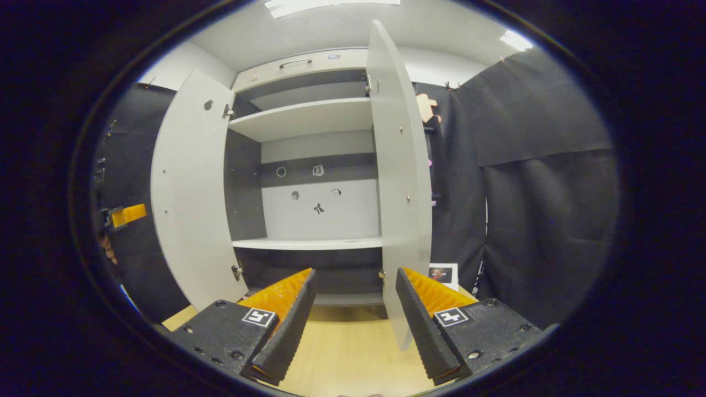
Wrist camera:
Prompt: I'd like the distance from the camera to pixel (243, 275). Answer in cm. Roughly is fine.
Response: 45

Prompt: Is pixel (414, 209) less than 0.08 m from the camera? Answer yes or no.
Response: No

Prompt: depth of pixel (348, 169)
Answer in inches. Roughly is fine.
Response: 25

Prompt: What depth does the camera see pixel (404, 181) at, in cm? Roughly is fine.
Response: 22

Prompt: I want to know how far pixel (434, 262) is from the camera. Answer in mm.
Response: 980

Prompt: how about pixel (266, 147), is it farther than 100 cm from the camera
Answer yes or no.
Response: No

